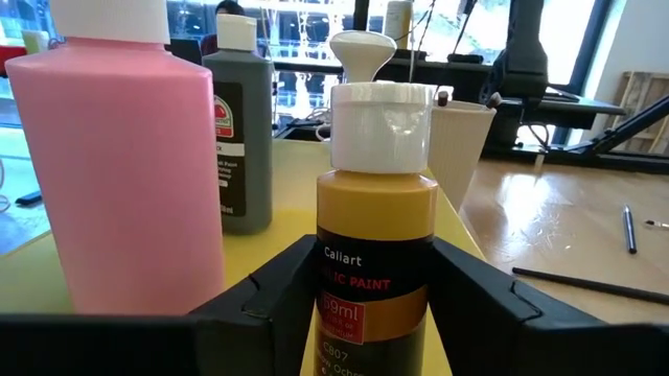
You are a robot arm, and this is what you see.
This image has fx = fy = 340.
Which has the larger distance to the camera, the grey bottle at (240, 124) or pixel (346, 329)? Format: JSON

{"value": "grey bottle at (240, 124)"}

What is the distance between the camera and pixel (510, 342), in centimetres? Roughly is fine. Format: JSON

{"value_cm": 6}

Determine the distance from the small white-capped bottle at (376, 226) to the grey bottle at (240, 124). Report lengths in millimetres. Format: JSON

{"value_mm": 187}

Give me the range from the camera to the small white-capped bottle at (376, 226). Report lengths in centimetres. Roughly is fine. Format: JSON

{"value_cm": 8}

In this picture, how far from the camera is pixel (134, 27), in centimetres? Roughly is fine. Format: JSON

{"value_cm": 10}

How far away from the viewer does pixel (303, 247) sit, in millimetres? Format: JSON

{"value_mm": 95}

